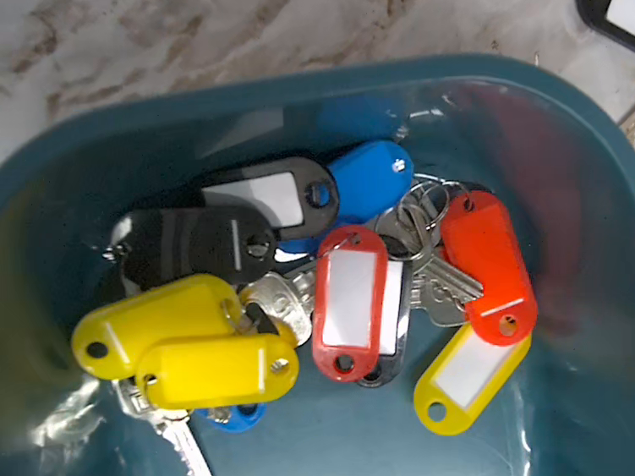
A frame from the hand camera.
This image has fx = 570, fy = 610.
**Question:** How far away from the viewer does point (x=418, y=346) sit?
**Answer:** 7.3 inches

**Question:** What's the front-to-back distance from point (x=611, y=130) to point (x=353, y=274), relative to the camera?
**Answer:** 1.8 inches

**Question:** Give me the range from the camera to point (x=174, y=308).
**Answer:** 6.5 inches

